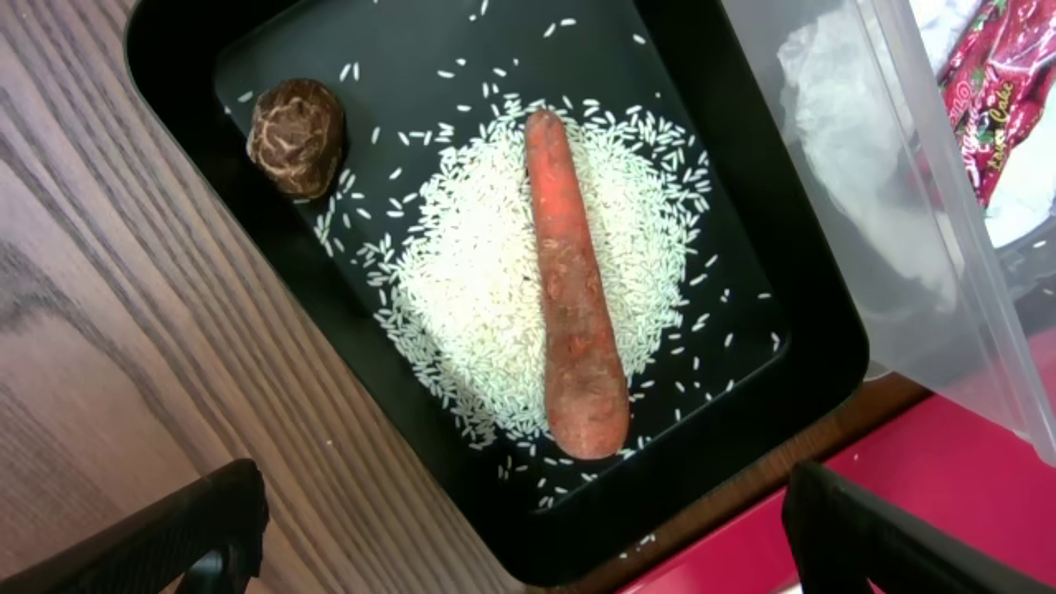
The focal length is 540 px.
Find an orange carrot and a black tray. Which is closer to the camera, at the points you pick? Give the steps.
Orange carrot: at (588, 413), depth ~ 21.9 cm
Black tray: at (195, 68), depth ~ 19.7 cm
Depths: 19.7 < 21.9
Answer: black tray
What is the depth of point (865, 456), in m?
0.293
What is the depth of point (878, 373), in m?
0.281
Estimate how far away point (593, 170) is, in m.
0.234
